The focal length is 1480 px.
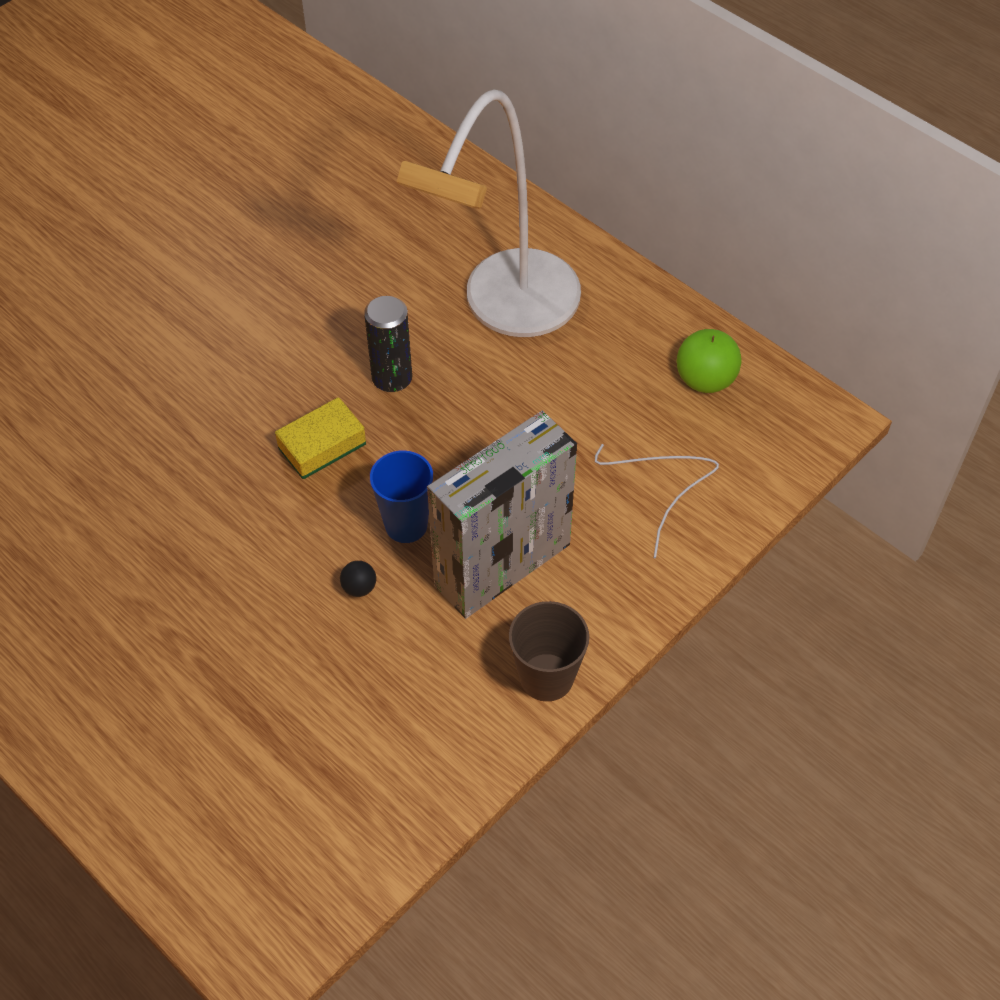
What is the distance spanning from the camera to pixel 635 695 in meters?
2.444

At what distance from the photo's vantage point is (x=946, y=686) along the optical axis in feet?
8.048

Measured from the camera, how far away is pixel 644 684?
2.455 meters

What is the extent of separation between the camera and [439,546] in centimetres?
165.2

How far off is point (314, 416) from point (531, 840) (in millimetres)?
832

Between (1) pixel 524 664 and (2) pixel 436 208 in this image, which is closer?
(1) pixel 524 664

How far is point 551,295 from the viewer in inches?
78.03

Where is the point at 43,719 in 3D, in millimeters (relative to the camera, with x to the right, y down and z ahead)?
(-510, 245, 1649)

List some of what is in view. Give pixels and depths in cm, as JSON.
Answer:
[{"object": "box", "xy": [502, 513], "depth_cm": 160.1}]

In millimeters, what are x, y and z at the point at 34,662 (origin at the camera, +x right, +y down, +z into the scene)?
(-533, 186, 1689)

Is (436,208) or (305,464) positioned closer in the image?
(305,464)

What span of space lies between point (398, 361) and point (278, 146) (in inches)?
19.93

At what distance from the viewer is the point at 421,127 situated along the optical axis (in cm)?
219.5

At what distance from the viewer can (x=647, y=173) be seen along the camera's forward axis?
2455 millimetres

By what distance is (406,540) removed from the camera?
1.774 m

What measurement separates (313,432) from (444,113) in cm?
115.2

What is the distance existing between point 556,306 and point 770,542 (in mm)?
440

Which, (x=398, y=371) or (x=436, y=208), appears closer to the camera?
(x=398, y=371)
